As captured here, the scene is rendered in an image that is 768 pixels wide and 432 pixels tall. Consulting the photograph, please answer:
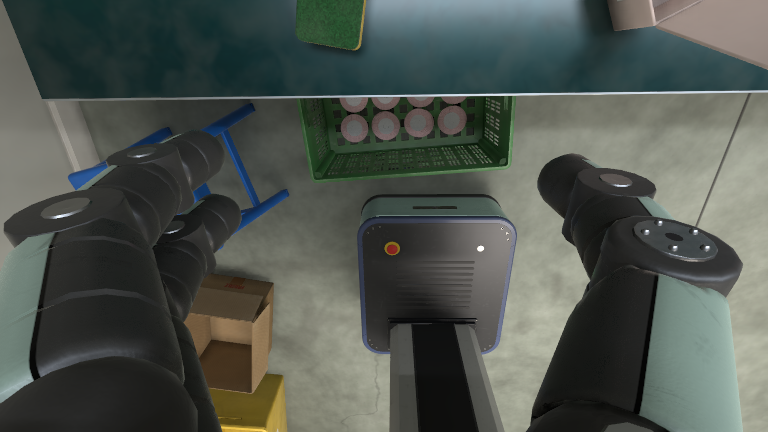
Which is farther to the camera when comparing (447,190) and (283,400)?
(283,400)

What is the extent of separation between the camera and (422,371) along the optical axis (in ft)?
3.212

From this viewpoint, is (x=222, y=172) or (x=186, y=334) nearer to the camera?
(x=186, y=334)

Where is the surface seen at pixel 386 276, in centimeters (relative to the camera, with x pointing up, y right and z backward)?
(-19.4, 0.8, -110.1)

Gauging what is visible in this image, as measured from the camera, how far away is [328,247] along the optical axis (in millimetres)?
1362

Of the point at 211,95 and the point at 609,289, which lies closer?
the point at 609,289

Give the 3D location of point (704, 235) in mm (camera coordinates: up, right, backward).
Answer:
(-5, 79, -85)

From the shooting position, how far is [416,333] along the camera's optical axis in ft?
3.658

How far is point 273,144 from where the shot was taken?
3.925ft

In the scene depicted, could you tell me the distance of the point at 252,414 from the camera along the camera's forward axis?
1.466m

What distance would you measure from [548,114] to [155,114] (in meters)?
1.315

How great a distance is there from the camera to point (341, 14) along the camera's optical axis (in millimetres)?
339

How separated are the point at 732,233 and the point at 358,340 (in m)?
1.534

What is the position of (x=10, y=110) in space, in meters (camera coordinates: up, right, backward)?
(0.295, -1.044, -0.961)

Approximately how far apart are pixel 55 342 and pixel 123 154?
0.299ft

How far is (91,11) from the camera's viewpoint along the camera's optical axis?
37.2 centimetres

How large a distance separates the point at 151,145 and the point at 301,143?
1110 mm

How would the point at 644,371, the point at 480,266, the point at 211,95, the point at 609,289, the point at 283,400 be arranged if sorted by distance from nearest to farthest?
1. the point at 644,371
2. the point at 609,289
3. the point at 211,95
4. the point at 480,266
5. the point at 283,400

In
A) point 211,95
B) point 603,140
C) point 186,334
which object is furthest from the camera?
point 603,140

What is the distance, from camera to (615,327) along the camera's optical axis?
6.5 cm

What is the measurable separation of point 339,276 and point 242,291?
0.383m

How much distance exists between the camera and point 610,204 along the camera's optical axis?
0.107 meters

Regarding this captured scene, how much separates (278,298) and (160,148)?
145.1 cm
